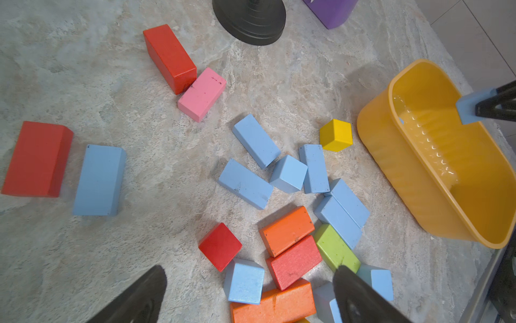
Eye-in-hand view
Input: Which is the closer of the two, the orange brick seen at column 287, row 230 or the yellow cube?
Output: orange brick
Input: Which sits further from the lens, the green brick seen at column 335, row 249 or the yellow tub?
Output: yellow tub
Input: Where along the depth axis is the marbled table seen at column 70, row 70, counting from the camera (millimetres)? A rough figure will do. Just the number.
Output: 184
Input: Whats the length of the orange brick seen at column 287, row 230
In millimetres, please. A rough figure will do. Just the number.
Output: 59
